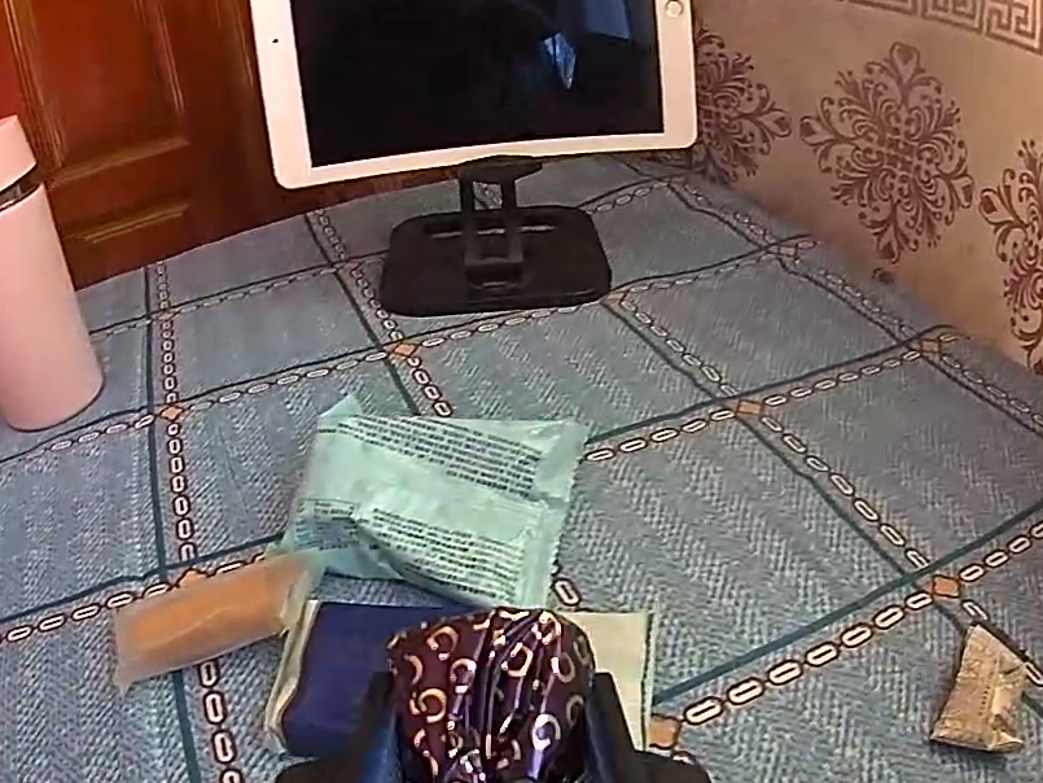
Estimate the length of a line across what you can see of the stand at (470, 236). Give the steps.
Real span ≈ 13.6 cm
Edge pixels: (391, 244), (593, 226)
Apparent span = √((593 - 391)² + (244 - 226)²) = 203 px
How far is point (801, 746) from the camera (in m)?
0.219
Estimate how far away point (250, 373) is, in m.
0.410
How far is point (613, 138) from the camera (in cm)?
41.2
